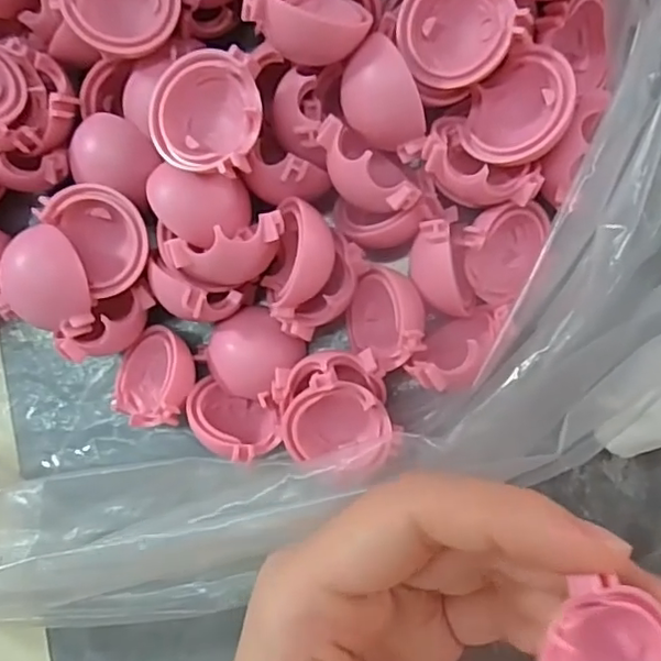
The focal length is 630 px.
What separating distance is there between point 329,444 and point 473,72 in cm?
10.6

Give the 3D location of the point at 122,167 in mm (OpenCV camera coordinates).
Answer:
(-57, -44, 176)

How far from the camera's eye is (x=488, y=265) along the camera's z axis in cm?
18.3

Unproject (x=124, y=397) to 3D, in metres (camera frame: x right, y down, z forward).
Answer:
(-0.062, 0.020, 0.192)

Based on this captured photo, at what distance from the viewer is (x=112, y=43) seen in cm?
16.9

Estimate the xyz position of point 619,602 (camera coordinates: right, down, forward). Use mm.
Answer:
(53, 50, 114)

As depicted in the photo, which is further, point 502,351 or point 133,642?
point 133,642

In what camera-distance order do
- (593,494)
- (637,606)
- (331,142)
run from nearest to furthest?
(637,606) < (331,142) < (593,494)

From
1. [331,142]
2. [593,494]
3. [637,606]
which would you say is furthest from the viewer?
[593,494]

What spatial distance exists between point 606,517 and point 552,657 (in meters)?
0.086

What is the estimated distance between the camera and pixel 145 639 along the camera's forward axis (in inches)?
7.81

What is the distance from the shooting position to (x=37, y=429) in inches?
7.98

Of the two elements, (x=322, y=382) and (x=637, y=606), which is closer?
(x=637, y=606)

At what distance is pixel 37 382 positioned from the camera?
205mm

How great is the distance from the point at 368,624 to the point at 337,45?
0.457 ft

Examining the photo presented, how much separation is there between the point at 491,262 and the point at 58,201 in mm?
121

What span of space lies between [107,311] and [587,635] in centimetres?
14.1

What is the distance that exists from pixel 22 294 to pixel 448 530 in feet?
0.418

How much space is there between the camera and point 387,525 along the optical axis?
12.9cm

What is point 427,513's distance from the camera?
126 millimetres

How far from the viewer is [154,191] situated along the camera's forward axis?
0.174 m

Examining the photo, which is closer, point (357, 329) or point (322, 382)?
point (322, 382)

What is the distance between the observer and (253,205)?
184 mm
